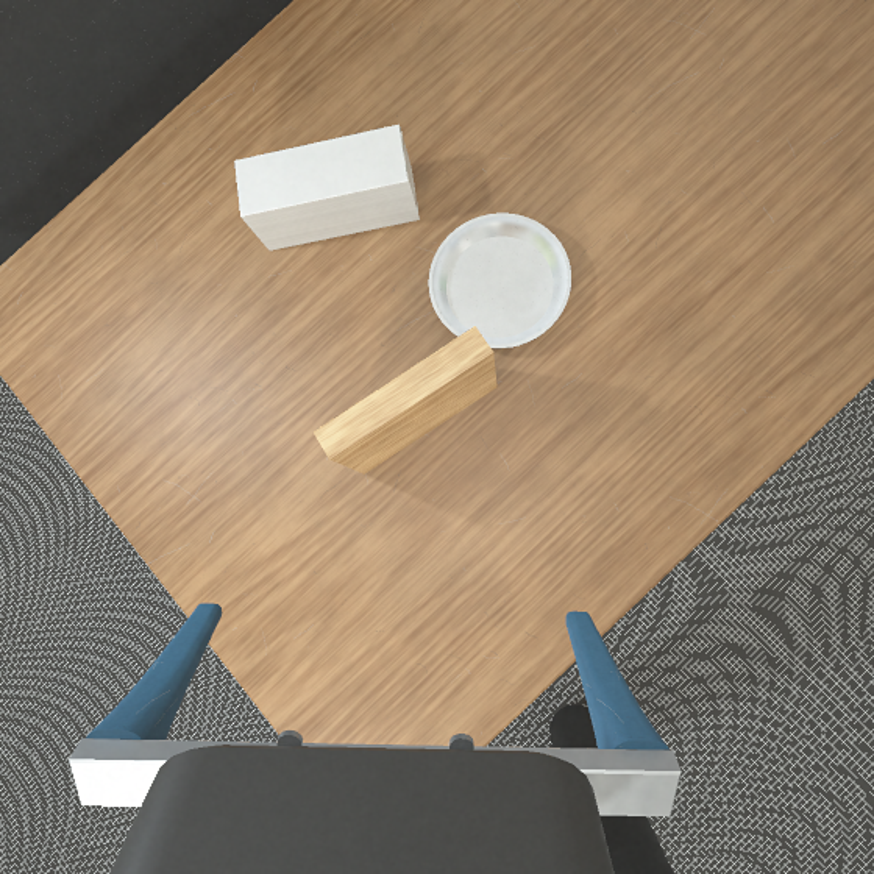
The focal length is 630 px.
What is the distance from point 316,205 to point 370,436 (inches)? Roughly 8.0 inches.
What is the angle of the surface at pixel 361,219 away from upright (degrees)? Roughly 0 deg.
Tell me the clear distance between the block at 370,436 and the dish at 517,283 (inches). Roughly 0.4 inches.
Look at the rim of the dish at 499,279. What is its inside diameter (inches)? Roughly 4.3 inches.
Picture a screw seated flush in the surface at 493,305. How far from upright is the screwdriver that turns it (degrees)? Roughly 0 deg.
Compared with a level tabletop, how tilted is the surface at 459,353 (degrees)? Roughly 0 deg.
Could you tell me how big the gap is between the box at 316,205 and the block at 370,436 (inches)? Roughly 5.6 inches.
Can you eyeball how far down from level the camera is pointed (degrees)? Roughly 79 deg.
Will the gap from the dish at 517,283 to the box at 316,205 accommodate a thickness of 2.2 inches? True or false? False.
